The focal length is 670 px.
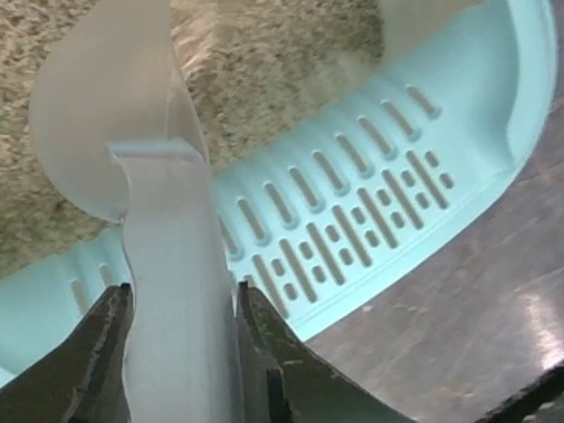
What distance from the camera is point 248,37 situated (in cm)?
36.5

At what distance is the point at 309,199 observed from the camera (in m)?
0.293

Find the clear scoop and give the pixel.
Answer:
(124, 115)

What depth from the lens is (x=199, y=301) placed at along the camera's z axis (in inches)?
5.24

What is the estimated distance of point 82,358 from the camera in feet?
0.314

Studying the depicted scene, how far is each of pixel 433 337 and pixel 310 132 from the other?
0.717 feet

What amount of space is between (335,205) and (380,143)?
0.034 metres

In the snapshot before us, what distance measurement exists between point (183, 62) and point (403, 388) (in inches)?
10.31

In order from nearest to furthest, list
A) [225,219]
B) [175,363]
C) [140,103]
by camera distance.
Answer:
[175,363]
[140,103]
[225,219]

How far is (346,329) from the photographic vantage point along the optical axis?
43.5 centimetres

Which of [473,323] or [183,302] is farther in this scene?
[473,323]

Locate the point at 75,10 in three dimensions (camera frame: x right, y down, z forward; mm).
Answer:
(-104, -102, 327)

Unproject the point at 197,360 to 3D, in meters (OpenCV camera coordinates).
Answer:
(-0.016, 0.028, 0.124)

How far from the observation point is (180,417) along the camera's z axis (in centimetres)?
11.7

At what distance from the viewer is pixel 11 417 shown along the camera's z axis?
74 mm

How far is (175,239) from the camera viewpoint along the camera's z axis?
0.142m

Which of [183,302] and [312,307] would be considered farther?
[312,307]

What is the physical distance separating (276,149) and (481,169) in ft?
0.302
